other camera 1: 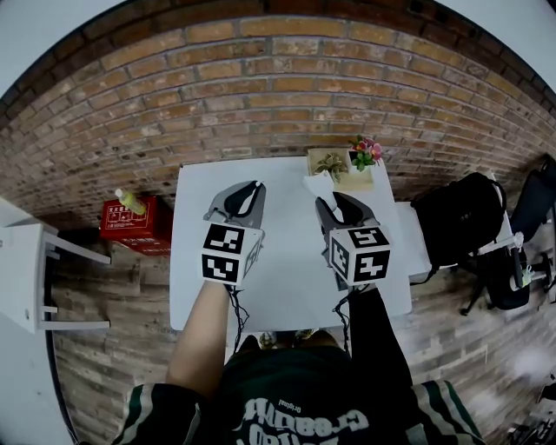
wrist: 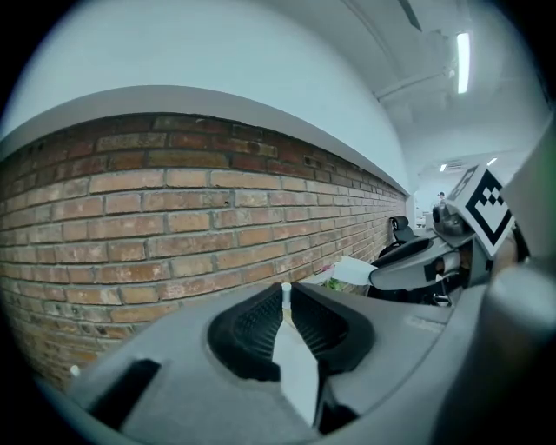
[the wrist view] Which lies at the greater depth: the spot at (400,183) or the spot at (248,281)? spot at (400,183)
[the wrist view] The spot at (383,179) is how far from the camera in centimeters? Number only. 105.6
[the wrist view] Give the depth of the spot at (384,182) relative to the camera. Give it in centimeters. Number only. 122.8
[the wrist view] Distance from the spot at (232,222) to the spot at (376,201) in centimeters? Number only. 118.9
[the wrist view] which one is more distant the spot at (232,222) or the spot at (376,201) spot at (376,201)
